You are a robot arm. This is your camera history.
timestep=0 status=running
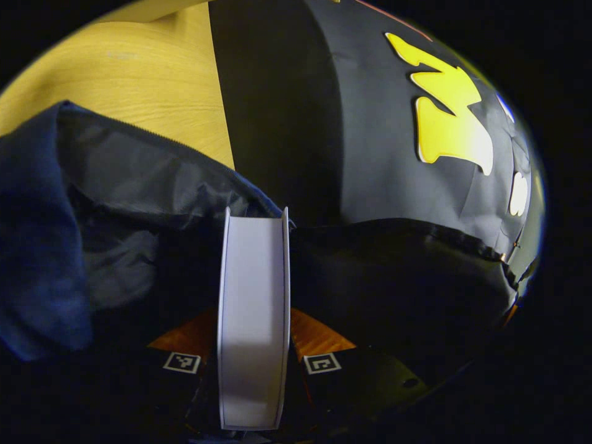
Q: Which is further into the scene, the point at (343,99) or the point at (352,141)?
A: the point at (352,141)
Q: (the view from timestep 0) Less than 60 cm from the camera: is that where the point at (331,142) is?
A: yes
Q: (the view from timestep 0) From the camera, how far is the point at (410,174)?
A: approximately 33.0 cm
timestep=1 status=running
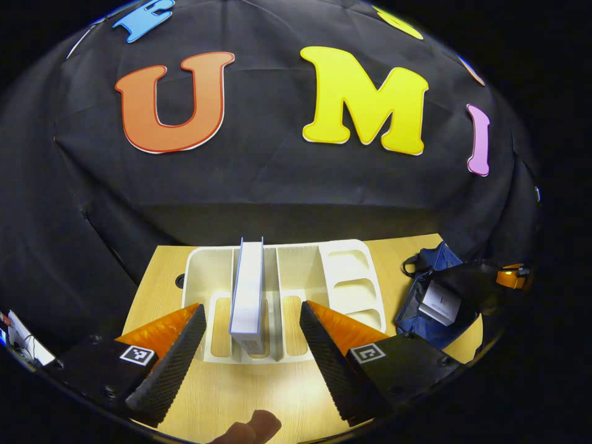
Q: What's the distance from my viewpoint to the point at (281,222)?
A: approximately 49.9 cm
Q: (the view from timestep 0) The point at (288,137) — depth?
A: approximately 28.2 cm
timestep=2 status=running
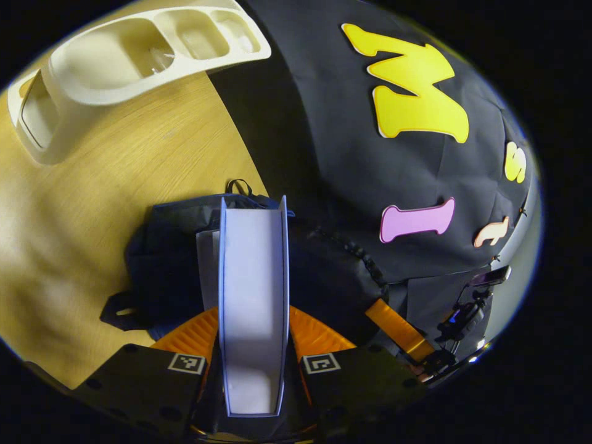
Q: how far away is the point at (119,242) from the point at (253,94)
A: approximately 37.6 cm
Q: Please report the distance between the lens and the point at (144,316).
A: approximately 14.6 cm
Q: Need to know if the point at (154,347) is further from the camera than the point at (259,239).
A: no
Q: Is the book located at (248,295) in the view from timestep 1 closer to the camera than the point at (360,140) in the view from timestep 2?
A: yes
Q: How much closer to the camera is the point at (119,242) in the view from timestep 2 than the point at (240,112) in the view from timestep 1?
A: 15.0 cm
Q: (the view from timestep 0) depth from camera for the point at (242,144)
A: approximately 28.8 cm
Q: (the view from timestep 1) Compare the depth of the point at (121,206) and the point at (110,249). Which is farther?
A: the point at (110,249)
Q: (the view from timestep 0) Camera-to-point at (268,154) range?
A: approximately 30.0 cm
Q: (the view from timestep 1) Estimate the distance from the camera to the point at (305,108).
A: approximately 32.4 cm
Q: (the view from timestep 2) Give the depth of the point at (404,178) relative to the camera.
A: approximately 48.5 cm
